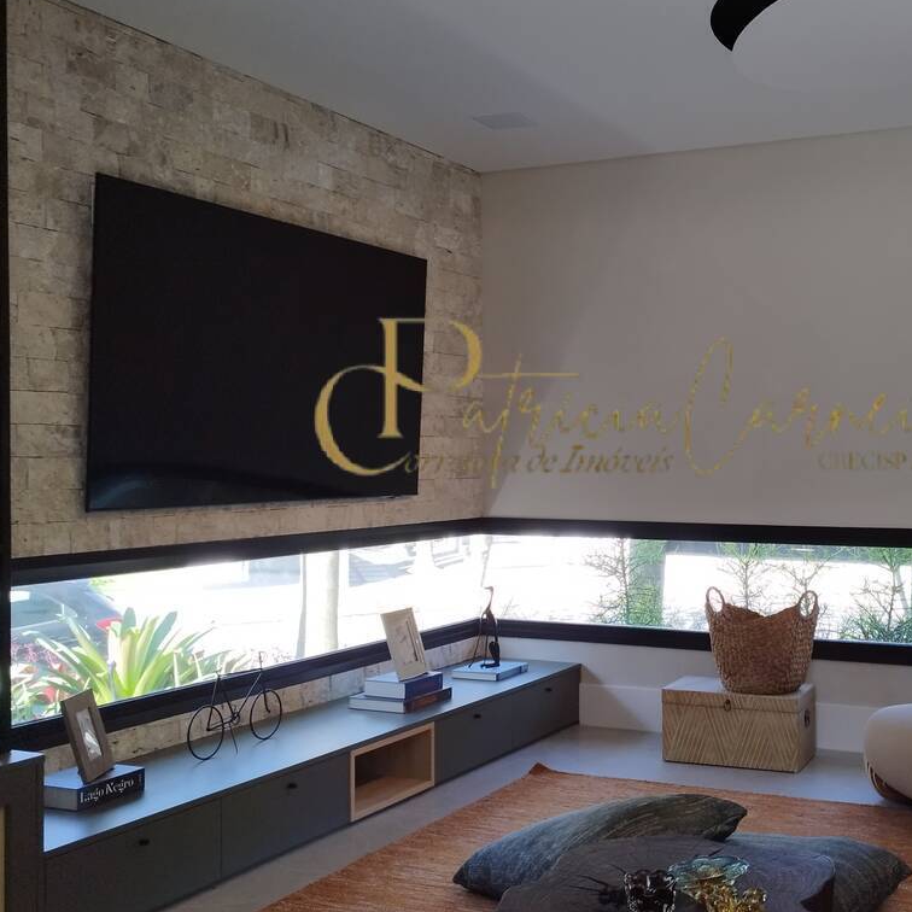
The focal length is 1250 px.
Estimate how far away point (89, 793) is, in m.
3.630
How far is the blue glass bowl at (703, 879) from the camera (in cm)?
287.6
